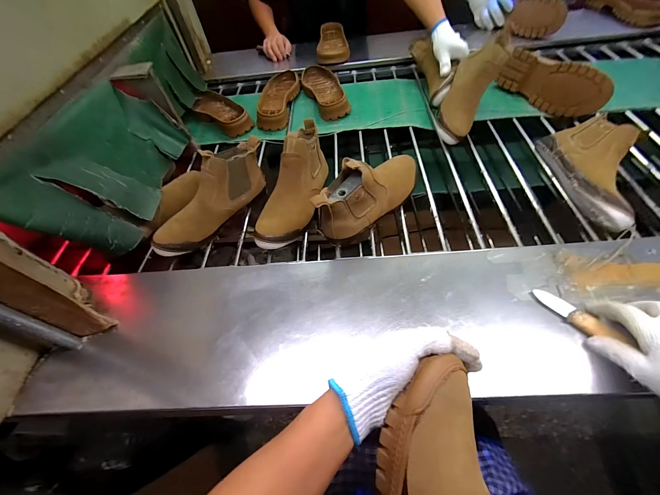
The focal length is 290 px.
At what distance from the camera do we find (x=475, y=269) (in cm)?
49.3

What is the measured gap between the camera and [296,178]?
586mm

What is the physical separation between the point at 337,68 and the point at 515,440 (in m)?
1.391

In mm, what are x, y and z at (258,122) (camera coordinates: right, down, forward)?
(-215, -378, 860)

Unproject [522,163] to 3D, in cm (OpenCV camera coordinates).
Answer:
(45.9, -20.2, 68.1)

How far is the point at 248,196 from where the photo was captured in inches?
25.41

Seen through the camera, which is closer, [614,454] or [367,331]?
[367,331]

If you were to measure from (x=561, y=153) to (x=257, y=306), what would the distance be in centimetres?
69.6

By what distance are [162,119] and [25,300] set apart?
0.490m

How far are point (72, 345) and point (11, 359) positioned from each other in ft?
0.221

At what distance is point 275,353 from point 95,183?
46.7 cm

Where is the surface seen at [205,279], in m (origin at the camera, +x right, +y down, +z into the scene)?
(-0.241, 0.062, 0.550)

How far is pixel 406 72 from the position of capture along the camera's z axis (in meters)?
0.996

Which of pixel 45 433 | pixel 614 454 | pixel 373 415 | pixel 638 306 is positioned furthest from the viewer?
pixel 614 454

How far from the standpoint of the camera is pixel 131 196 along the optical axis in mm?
567

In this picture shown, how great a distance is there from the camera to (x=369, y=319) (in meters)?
0.455

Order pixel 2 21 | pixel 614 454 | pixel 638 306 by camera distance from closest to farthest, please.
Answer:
pixel 638 306
pixel 2 21
pixel 614 454

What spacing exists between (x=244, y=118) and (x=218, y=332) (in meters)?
0.676

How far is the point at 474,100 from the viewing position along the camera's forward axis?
2.310 feet

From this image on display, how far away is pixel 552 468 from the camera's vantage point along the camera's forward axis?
853 millimetres

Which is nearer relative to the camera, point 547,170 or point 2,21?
point 2,21

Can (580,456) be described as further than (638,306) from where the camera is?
Yes

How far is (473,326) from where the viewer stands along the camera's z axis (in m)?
0.434
